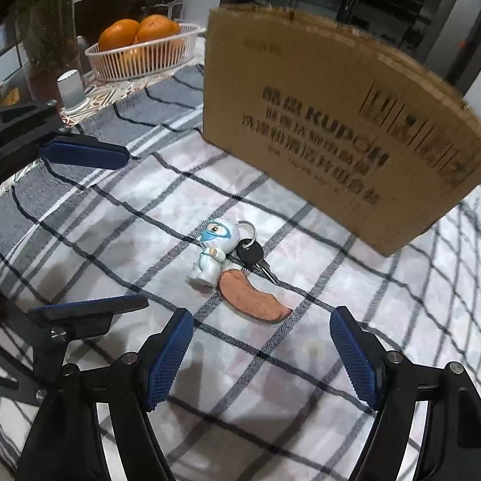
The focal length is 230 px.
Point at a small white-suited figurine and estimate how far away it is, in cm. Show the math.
Position in the image: (220, 237)
Edge pixels: (197, 283), (229, 220)
Size in pixels = √((229 - 197)² + (283 - 220)²) = 71 px
Actual size ≈ 4.9 cm
Depth = focal length × actual size / size in pixels = 230 × 4.9 / 71 = 15.9 cm
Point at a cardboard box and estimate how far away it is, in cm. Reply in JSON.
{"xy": [310, 100], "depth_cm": 13.2}
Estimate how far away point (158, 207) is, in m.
0.187
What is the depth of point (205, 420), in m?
0.122
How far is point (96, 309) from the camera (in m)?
0.078
